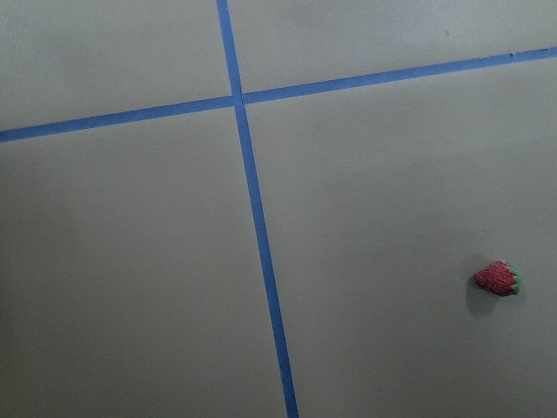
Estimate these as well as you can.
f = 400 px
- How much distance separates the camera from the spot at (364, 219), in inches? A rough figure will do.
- Approx. 15 inches
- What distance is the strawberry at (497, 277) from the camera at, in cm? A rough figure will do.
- Approx. 35 centimetres
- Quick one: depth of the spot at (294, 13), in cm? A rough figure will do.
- Approx. 37 centimetres
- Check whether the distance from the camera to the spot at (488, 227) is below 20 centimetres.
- No
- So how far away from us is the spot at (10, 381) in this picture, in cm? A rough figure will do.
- Approx. 35 centimetres
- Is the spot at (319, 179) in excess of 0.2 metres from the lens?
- Yes
